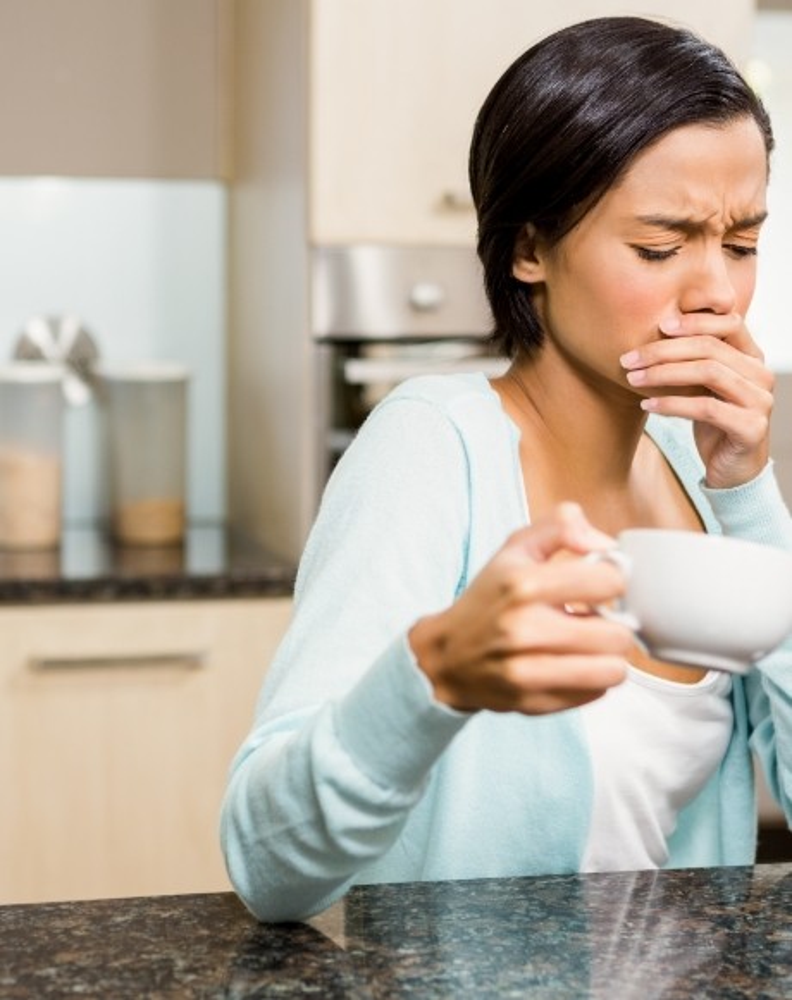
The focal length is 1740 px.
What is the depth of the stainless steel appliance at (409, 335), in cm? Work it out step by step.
Opposite edges: (322, 247), (322, 480)
Physical size ≈ 35.0 cm
Apparent size = 480 - 247 = 233 px
Depth = focal length · physical size / apparent size = 1740 · 35.0 / 233 = 261.4 cm
